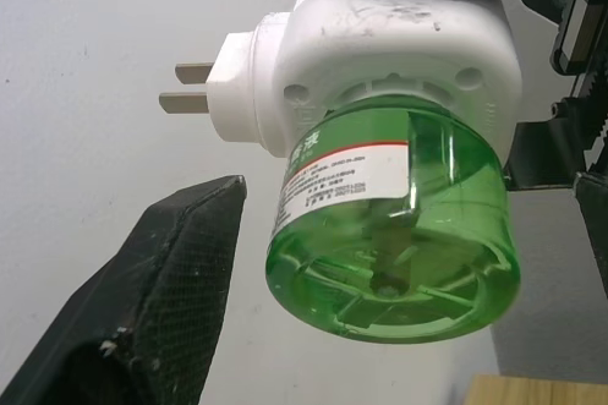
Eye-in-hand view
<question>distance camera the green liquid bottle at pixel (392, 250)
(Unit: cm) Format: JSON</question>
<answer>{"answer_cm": 8}</answer>
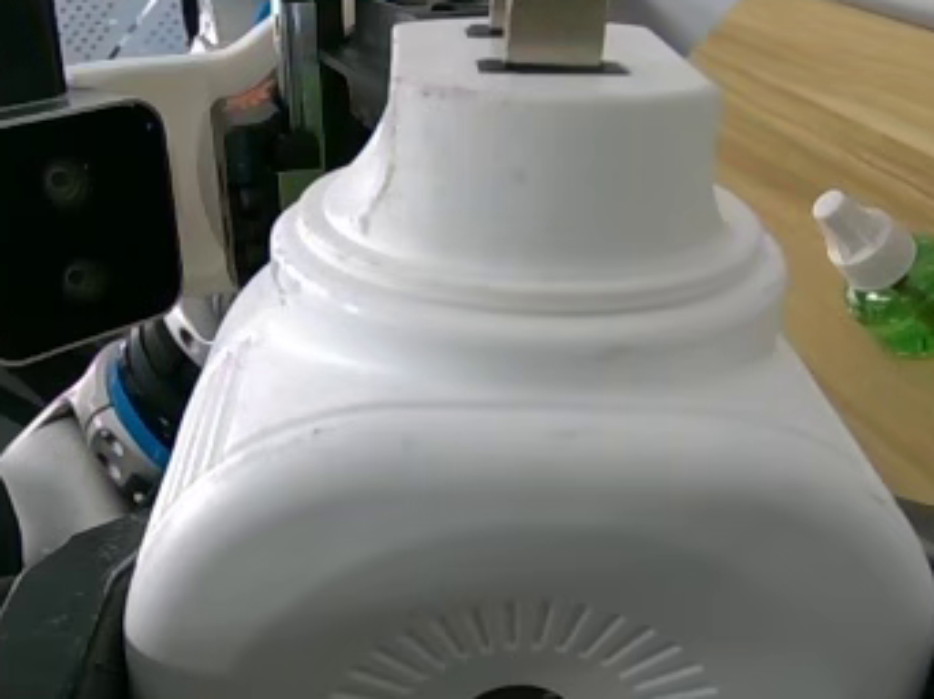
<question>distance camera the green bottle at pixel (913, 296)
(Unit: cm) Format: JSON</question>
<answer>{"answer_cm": 41}</answer>
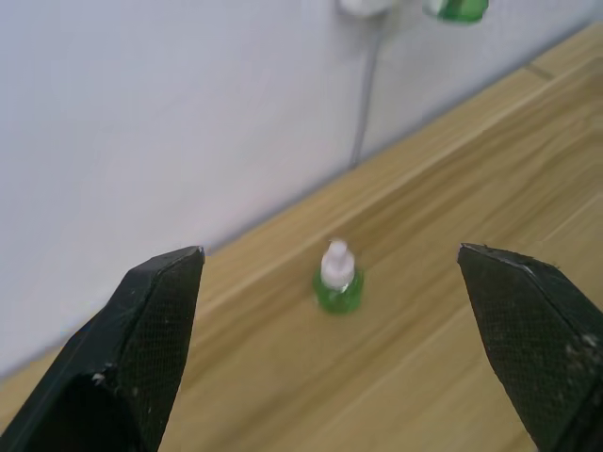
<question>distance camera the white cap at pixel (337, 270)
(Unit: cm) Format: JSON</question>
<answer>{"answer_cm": 29}</answer>
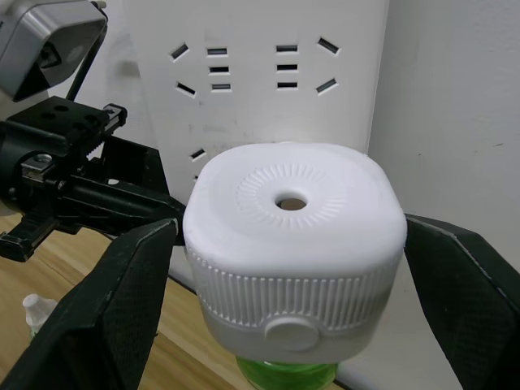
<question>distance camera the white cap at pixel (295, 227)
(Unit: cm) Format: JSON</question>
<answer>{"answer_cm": 8}</answer>
